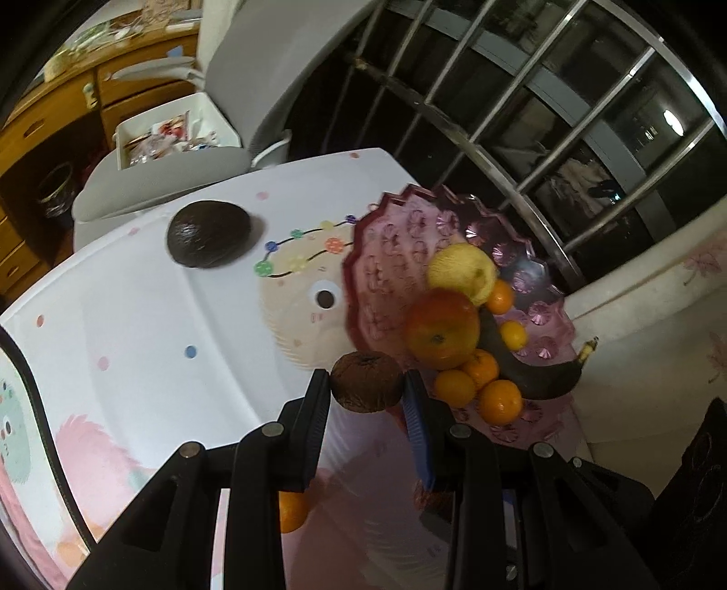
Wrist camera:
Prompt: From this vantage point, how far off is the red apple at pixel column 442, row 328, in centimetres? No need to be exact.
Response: approx. 22 centimetres

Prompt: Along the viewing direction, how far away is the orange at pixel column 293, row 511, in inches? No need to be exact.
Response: approx. 6 inches

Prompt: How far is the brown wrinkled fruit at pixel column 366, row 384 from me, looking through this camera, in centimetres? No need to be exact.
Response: approx. 11 centimetres

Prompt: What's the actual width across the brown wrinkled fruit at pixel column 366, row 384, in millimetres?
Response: approx. 31 millimetres

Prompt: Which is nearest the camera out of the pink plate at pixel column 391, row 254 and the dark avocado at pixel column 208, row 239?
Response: the dark avocado

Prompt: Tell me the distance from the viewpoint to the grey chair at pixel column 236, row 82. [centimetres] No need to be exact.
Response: approx. 37 centimetres

